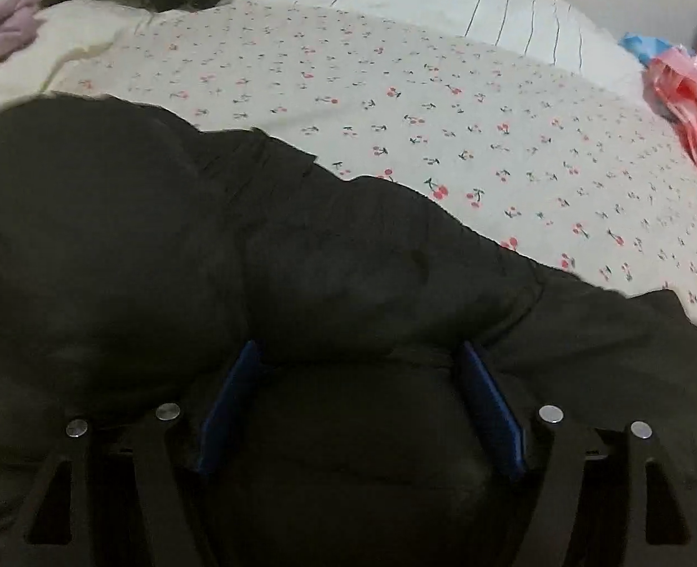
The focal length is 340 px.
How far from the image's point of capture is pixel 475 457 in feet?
0.27

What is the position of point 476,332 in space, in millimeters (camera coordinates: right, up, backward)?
(48, -19, -121)

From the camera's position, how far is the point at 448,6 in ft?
1.60

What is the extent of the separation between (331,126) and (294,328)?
0.24 meters

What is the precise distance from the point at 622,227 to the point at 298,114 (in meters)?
0.34

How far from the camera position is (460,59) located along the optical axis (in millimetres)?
405

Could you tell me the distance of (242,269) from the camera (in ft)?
0.41

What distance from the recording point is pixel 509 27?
46.0 centimetres

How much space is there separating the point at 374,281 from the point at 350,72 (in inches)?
13.51

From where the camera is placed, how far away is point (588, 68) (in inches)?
16.78

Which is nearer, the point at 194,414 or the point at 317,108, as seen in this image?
the point at 194,414

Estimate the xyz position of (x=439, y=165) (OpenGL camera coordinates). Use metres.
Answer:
(0.079, 0.101, -0.276)

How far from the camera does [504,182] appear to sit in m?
0.27

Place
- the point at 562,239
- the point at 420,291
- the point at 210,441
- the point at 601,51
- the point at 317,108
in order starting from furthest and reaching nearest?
the point at 601,51
the point at 317,108
the point at 562,239
the point at 420,291
the point at 210,441

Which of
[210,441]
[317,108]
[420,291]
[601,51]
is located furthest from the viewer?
[601,51]

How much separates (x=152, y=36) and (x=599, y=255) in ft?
2.40

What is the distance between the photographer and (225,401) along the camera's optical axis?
0.09 m

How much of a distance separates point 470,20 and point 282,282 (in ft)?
2.13

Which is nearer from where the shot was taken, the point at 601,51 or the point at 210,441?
the point at 210,441

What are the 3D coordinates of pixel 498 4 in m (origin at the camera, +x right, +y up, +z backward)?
(0.319, 0.587, -0.494)

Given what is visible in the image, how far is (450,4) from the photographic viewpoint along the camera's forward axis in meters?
0.49

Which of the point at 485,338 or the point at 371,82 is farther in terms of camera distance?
the point at 371,82

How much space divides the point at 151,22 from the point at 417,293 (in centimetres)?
71.9
